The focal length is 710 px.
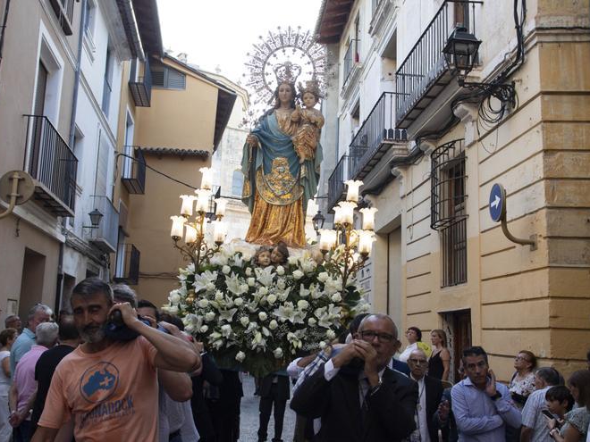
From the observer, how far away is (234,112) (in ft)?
145

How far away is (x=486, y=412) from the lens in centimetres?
484

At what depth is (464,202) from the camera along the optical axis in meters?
10.1

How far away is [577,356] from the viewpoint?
23.7 feet

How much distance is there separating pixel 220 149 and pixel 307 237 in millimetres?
35272

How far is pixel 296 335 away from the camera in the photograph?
518 cm

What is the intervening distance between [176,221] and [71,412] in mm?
4417

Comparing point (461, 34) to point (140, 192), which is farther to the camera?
point (140, 192)

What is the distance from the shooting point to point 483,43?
31.0 ft

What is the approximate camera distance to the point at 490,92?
870cm

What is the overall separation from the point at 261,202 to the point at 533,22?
3609 mm

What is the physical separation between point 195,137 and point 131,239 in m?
3.94

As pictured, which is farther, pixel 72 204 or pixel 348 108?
pixel 348 108

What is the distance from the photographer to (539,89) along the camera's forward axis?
774 centimetres

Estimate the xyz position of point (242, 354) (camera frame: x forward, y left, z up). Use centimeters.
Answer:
(514, 38, -97)

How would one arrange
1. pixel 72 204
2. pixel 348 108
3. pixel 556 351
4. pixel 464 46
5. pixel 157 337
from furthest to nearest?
pixel 348 108, pixel 72 204, pixel 464 46, pixel 556 351, pixel 157 337

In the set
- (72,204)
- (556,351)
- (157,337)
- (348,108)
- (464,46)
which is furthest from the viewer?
(348,108)

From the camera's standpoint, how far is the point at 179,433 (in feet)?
12.7

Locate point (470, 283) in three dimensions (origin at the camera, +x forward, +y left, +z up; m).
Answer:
(9.53, -2.34, -0.83)

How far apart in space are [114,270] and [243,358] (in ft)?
47.8

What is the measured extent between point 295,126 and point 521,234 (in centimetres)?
284

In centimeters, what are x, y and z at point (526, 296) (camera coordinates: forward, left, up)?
(782, -254, -82)

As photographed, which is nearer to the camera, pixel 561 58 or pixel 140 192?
pixel 561 58
